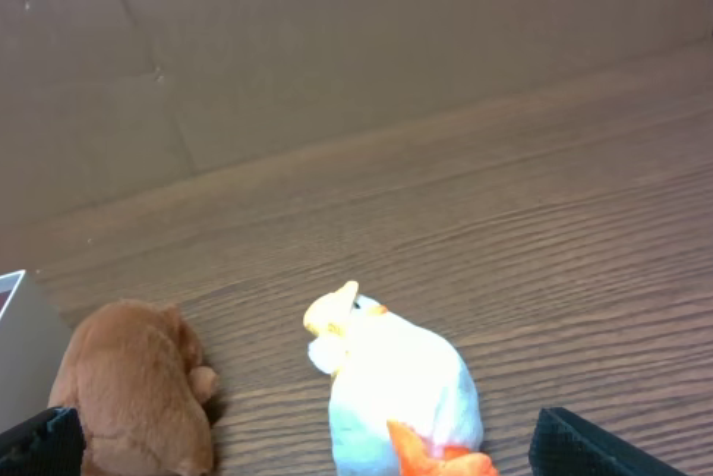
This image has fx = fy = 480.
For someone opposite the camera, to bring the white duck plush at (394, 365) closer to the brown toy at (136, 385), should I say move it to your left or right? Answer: right
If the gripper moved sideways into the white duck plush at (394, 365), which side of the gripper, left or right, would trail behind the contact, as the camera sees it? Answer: left
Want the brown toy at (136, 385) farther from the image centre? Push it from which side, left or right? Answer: right
